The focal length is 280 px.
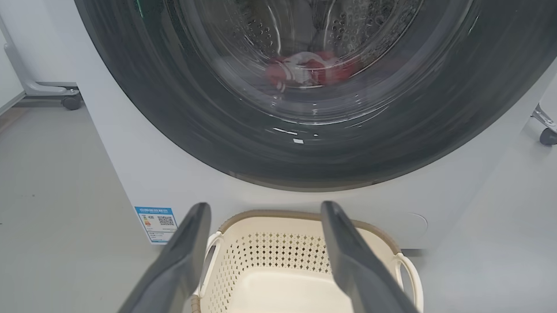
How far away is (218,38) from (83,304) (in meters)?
0.453

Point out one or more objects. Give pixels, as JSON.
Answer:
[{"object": "washing machine", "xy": [134, 178]}]

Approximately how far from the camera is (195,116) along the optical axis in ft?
1.212

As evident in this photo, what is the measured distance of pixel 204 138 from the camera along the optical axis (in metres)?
0.384

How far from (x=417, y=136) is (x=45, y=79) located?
3.841 feet

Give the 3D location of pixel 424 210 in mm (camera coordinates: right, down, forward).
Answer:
(253, 95, 498)

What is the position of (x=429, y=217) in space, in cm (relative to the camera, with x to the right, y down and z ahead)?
(27.1, 11.0, 51.1)

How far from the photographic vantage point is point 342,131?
375 millimetres

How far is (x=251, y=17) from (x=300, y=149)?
0.182 meters

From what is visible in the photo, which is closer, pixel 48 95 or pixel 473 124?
pixel 473 124

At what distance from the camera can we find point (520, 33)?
292mm

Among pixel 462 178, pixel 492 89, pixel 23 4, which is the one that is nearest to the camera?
pixel 492 89

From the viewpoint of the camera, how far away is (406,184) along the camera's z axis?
456 millimetres

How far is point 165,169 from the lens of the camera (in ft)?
1.456

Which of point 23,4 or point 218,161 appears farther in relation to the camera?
point 23,4

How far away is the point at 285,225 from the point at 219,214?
4.66 inches

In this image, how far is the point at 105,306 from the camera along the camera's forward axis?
41.2 centimetres

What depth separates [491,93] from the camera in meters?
0.322
